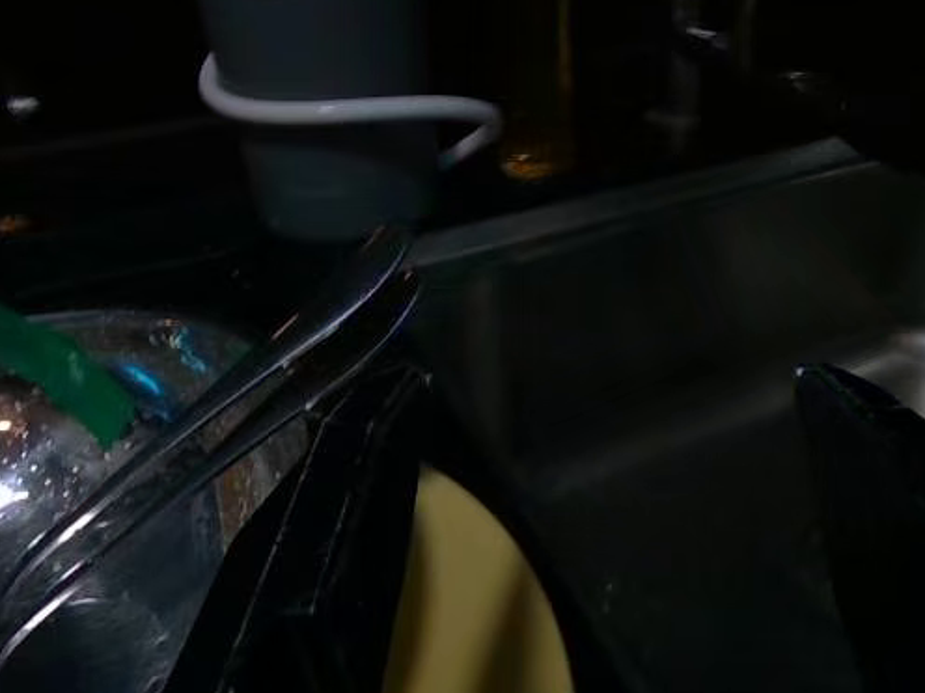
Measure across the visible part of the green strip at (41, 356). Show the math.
Real size ≈ 1.4 cm
Endpoints: (25, 379), (59, 332)
Apparent size = sqrt((59 - 25)^2 + (379 - 332)^2) = 58 px
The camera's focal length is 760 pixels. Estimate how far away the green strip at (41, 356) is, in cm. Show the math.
Distance from the camera = focal length * real size / apparent size = 760 * 1.4 / 58 = 18.3 cm
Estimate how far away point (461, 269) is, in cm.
43.3
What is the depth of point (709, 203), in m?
0.511
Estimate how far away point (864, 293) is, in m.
0.604
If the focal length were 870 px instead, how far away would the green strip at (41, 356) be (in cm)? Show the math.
Distance from the camera = focal length * real size / apparent size = 870 * 1.4 / 58 = 21.0 cm
